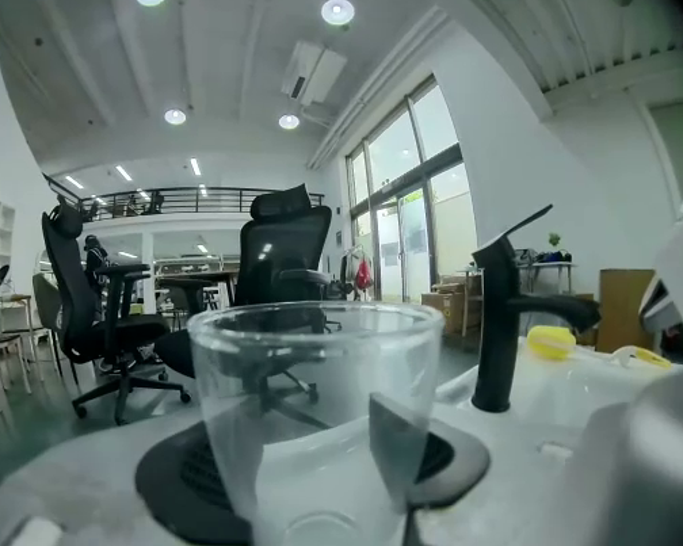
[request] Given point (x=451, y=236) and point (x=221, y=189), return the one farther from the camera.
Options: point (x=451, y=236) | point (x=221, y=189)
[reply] point (x=221, y=189)
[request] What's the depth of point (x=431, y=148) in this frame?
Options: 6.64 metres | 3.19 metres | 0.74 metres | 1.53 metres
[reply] 3.19 metres
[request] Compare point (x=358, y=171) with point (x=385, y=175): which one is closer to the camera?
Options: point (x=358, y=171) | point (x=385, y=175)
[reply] point (x=385, y=175)
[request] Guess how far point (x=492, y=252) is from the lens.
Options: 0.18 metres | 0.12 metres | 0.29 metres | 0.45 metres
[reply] 0.18 metres
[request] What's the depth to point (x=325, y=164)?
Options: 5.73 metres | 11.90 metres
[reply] 5.73 metres
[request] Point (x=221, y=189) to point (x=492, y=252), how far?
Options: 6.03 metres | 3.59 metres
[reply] 6.03 metres
